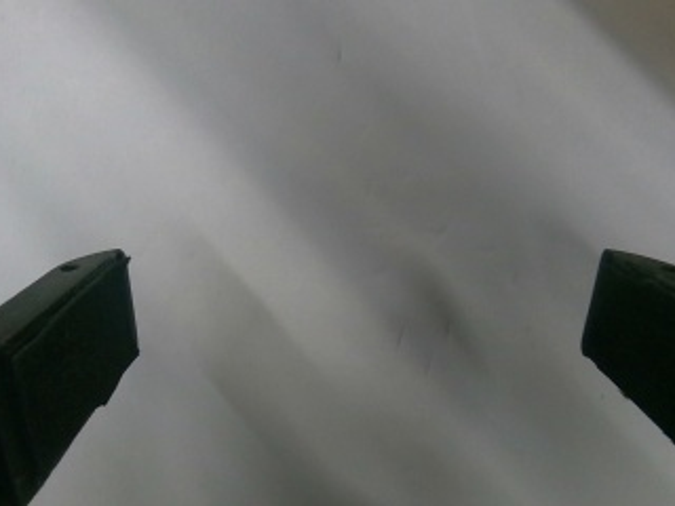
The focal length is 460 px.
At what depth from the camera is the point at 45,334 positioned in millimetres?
62

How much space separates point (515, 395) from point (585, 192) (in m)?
0.060

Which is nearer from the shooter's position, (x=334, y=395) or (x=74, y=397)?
(x=74, y=397)

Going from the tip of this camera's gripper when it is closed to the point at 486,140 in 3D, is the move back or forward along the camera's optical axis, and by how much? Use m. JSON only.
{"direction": "forward", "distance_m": 0.019}

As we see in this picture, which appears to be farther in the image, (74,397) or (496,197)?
(496,197)

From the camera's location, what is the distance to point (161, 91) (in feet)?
0.414

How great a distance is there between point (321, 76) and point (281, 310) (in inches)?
2.63

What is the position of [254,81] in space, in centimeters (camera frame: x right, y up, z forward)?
(-2.4, 4.9, 12.8)

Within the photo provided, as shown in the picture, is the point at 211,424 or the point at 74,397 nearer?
the point at 74,397

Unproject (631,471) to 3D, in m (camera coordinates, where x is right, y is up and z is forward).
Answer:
(0.079, -0.058, 0.125)

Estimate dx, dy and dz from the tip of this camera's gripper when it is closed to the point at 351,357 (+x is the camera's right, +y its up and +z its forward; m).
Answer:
(-0.001, -0.021, 0.010)

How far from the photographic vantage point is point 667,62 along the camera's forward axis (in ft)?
0.450

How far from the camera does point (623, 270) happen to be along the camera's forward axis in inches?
3.29

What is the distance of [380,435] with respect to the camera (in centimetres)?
12.1

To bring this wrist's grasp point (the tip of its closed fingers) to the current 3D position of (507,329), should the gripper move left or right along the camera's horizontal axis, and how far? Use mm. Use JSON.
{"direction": "right", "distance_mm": 42}

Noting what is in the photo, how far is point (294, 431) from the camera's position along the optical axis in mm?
120

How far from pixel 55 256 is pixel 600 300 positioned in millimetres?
130

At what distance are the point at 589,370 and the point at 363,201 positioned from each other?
0.077 metres

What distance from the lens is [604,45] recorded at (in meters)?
0.137

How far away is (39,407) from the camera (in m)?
0.061

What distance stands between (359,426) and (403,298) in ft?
0.118

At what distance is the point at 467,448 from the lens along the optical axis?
0.122 meters

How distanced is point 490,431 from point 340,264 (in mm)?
60

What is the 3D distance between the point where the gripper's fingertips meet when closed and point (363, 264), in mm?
13

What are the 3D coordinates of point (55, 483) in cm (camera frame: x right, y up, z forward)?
(-7.2, -5.9, 11.4)

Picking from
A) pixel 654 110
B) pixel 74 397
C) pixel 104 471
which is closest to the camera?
pixel 74 397

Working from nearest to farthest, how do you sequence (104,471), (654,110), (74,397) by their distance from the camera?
(74,397) < (104,471) < (654,110)
